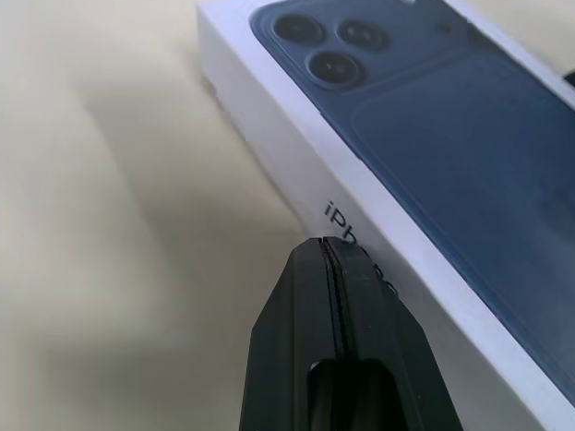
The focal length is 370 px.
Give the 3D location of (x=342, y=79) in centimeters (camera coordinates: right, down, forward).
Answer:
(1.6, -4.0, 10.8)

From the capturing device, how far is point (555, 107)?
0.119 meters

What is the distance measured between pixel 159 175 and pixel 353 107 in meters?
0.069

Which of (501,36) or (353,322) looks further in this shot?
(501,36)

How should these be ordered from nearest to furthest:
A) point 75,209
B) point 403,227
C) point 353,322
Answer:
point 353,322 < point 403,227 < point 75,209

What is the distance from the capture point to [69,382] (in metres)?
0.091

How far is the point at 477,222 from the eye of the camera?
0.297 ft

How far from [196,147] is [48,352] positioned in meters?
0.079

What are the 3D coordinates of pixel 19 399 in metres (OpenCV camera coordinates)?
(-0.065, 0.044, 0.087)

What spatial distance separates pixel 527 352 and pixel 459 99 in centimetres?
7.5

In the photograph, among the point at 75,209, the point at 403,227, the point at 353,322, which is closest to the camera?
the point at 353,322

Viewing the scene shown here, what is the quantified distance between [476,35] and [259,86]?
3.37 inches

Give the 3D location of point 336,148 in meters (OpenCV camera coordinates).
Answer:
(0.013, -0.017, 0.094)

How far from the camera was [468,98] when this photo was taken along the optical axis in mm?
113

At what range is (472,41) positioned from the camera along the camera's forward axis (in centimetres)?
12.7

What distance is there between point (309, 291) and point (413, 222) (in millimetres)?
34

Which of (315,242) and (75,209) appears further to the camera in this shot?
(75,209)

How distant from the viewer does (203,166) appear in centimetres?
13.2

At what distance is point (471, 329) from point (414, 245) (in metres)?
0.021

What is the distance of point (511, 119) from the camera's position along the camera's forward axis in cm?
11.2

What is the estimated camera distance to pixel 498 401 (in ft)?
0.246

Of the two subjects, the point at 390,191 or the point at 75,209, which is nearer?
the point at 390,191

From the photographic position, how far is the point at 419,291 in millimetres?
80
